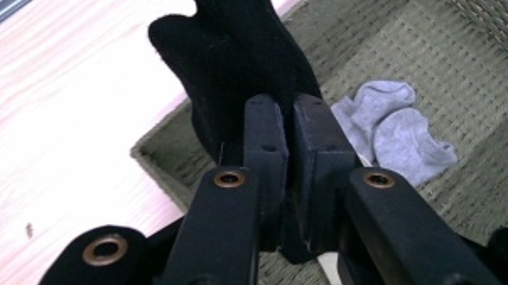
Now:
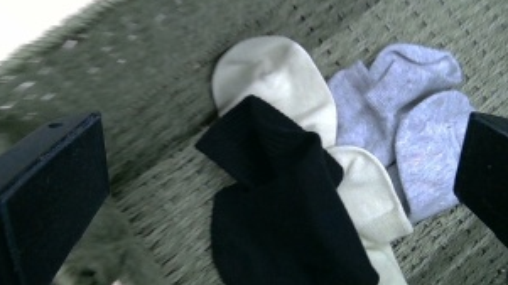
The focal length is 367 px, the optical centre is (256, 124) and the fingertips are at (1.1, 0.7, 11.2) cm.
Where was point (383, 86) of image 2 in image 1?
[361, 111]
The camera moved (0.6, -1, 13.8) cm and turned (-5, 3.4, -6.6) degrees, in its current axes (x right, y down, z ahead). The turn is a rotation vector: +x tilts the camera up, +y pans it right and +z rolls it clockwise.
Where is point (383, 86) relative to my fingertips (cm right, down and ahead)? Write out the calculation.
In image 1: (361, 111)
Lens distortion: small
Corrected for the turn = (361, 111) rotated by (5, -3.4, 6.6) degrees = (341, 90)
Shift in x = 341 - 383 = -42 px
Pixels from centre = 341 - 256 = 85 px
Depth = (focal length · move right - pixels from centre · move ahead) / shift = (367 · 0.6 - 85 · 13.8) / (-42) = (220.2 - 1173) / (-42) = -952.8 / (-42) = 22.7 cm
Right of the camera = (x - centre x) · depth / focal length = (383 - 256) · 22.7 / 367 = 7.9 cm
Down from the camera = (y - centre y) · depth / focal length = (86 - 124) · 22.7 / 367 = -2.4 cm
From the fingertips = (right, down, depth) - fingertips = (7.9, -2.4, 22.7) - (1.1, 0.7, 11.2) = (6.8, -3.1, 11.5) cm
If I closed now, would that point be between the fingertips? no
